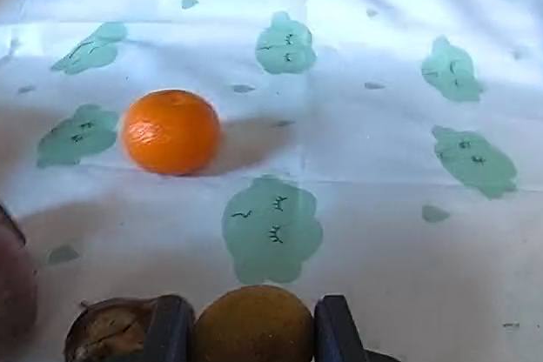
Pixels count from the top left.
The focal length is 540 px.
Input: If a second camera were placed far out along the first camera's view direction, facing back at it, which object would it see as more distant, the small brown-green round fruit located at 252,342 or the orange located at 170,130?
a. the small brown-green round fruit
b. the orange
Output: a. the small brown-green round fruit
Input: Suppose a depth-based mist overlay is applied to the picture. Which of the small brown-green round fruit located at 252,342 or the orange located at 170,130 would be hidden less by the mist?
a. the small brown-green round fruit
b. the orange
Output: a. the small brown-green round fruit
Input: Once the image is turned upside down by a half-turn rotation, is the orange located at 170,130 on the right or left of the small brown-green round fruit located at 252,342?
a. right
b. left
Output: a. right
